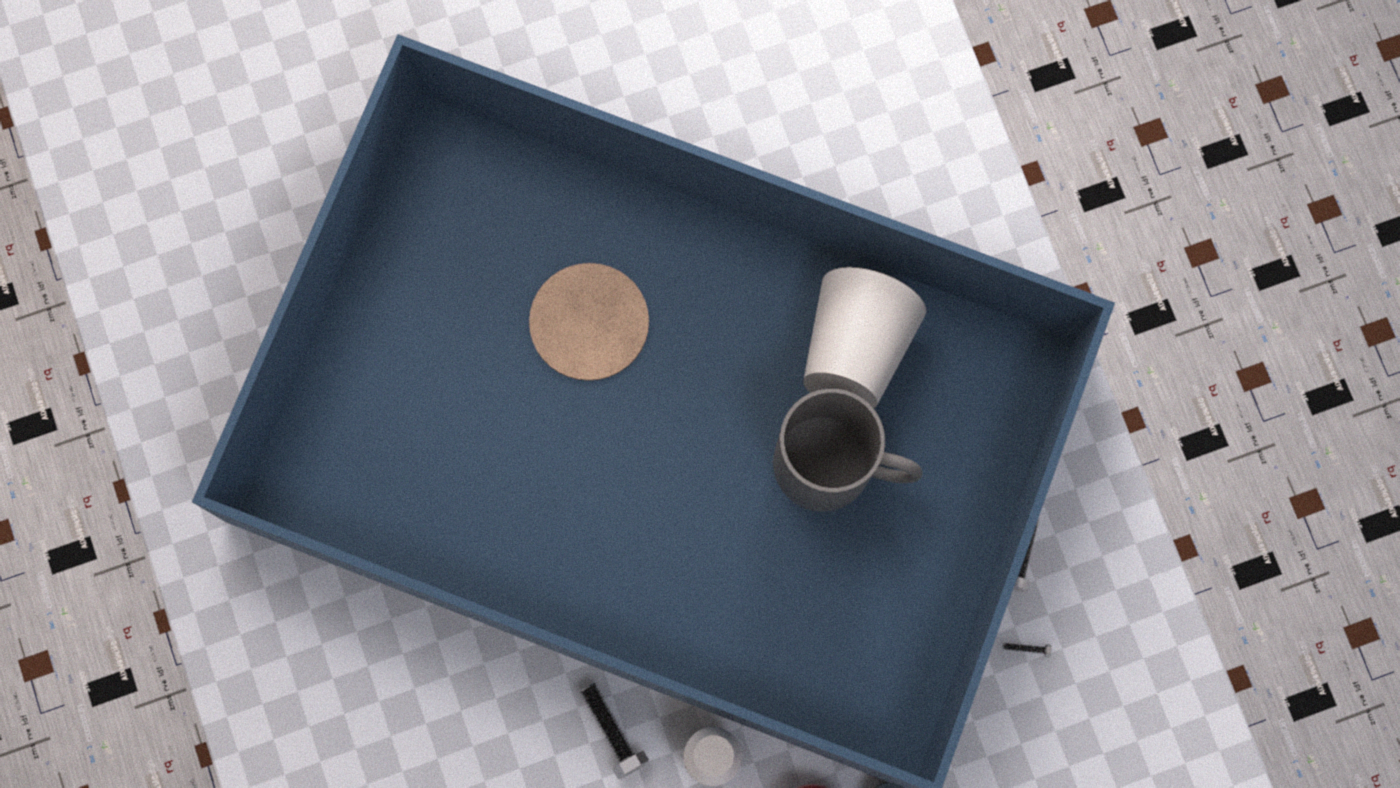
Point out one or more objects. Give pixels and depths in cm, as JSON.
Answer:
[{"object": "mug", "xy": [834, 451], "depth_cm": 164.9}, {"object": "bottle", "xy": [712, 756], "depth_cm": 150.1}]

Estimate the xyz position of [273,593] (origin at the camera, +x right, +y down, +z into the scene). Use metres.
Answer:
(-0.344, 0.161, 1.628)

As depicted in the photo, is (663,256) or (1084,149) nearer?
(663,256)

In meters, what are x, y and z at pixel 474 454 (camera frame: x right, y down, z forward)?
(-0.184, 0.049, 1.649)

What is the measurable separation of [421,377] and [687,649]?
0.312m

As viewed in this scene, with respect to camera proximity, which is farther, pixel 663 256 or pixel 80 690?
pixel 80 690

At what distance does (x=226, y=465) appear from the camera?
155.0cm

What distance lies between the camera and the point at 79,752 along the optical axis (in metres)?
2.330

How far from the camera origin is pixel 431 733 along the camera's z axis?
1.609 metres

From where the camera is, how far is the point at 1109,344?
2.438 metres

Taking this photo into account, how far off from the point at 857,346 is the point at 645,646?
0.295 meters

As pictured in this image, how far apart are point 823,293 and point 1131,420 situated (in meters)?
0.912

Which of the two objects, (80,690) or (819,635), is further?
(80,690)

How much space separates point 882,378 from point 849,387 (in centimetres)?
2.7

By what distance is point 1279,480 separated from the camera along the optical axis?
2.408 m

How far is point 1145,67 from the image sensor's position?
250.5 centimetres

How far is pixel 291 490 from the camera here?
64.62 inches

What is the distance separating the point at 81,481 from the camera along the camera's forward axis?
2.390 meters
